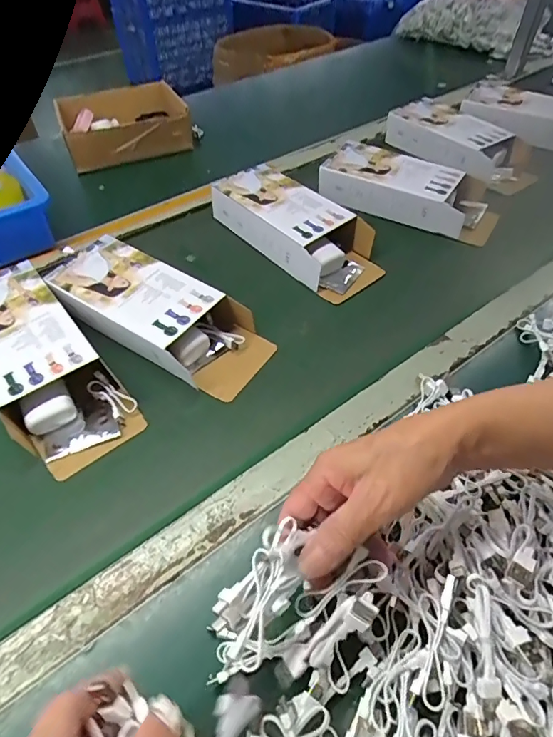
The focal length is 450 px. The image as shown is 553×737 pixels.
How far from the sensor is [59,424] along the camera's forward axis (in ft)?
1.430

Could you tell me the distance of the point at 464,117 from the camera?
75.0 cm

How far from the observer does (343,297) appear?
21.66 inches

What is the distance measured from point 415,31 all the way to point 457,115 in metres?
0.617

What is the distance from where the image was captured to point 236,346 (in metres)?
0.496

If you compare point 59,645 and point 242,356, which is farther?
point 242,356

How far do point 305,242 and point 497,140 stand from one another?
40.4 cm

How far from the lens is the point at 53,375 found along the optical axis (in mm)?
421

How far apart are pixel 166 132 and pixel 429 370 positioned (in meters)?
0.595

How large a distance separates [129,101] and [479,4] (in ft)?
2.834

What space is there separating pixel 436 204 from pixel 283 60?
6.195 ft

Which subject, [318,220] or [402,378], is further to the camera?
[318,220]

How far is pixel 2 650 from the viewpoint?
1.056 feet

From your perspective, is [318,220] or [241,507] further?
[318,220]

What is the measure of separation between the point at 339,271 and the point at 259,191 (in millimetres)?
158

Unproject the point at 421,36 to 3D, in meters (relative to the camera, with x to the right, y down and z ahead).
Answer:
(0.377, -0.862, 1.173)

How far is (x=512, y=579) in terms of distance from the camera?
1.027ft

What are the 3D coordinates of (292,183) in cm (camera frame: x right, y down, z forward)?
(2.2, -25.4, 61.9)

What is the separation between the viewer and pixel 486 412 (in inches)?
10.60

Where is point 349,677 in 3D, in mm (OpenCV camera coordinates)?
(48, 203, 297)

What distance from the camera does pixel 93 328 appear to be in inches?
20.41

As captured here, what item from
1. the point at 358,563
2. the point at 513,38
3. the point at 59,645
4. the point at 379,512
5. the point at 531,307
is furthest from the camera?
the point at 513,38

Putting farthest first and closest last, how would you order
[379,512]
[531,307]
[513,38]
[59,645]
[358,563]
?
[513,38]
[531,307]
[59,645]
[358,563]
[379,512]
